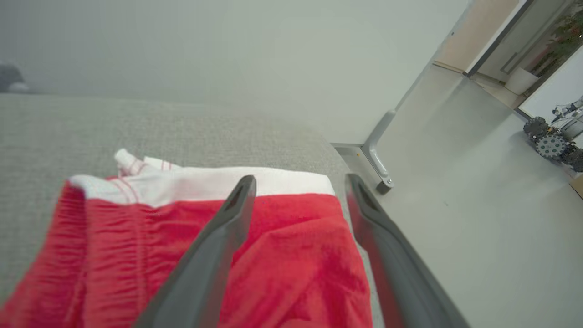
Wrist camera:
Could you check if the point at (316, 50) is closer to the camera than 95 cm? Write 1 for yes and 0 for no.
1

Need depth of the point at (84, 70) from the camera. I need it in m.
0.414

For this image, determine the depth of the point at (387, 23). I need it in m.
0.518

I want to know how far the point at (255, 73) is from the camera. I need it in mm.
521

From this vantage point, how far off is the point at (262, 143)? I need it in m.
0.243

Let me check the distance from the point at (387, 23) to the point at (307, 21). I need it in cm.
20.0

